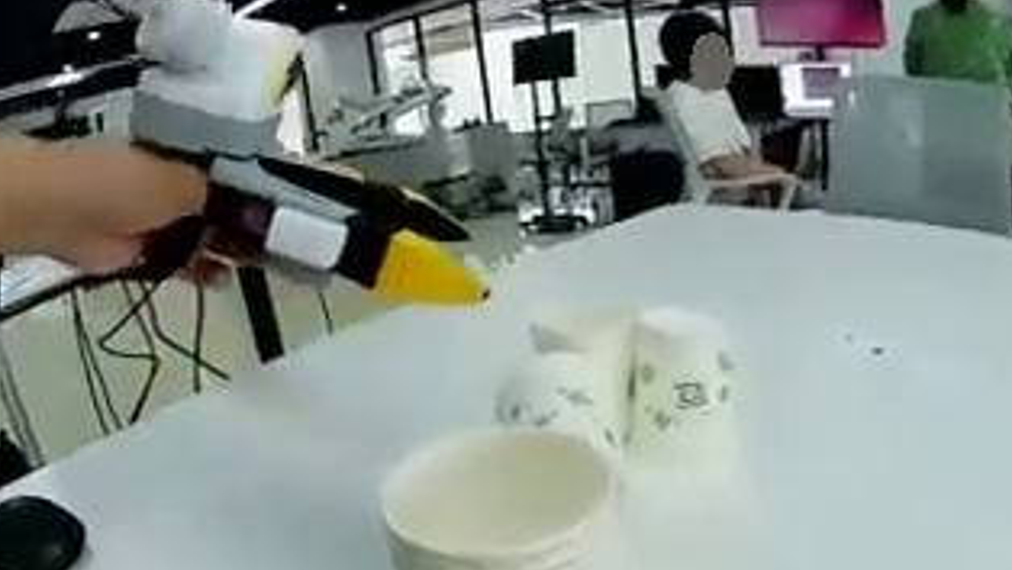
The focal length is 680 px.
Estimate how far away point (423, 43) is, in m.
5.258
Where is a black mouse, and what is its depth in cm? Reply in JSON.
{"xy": [30, 542], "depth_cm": 36.0}
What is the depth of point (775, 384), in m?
0.464
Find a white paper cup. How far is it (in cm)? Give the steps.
Position in the image: (552, 391)
Edge pixels: (506, 380), (623, 414)
Size in pixels = sqrt((623 - 506)**2 + (414 - 380)**2) = 122 px
True size ~ 6.7 cm
Depth = focal length * true size / size in pixels = 680 * 6.7 / 122 = 37.3 cm
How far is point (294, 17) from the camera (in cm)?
544.7
